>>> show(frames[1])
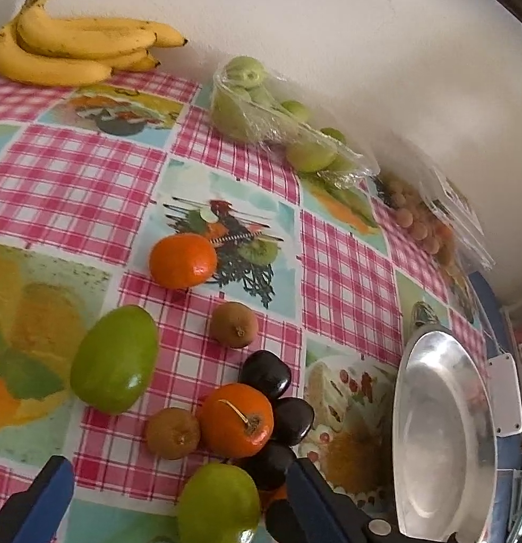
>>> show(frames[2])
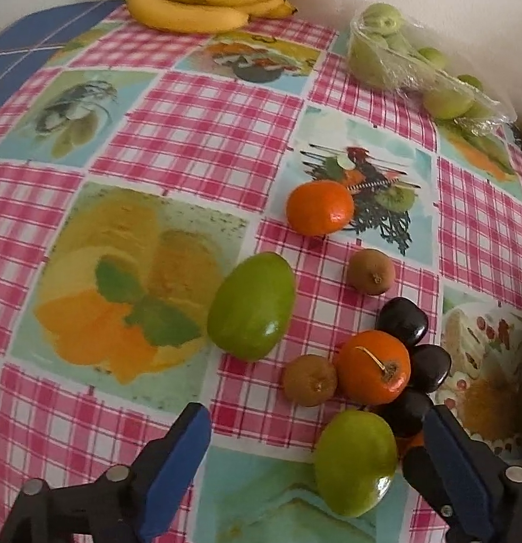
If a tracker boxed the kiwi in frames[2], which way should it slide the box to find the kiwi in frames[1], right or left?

Left.

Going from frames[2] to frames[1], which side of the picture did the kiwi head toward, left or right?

Left.

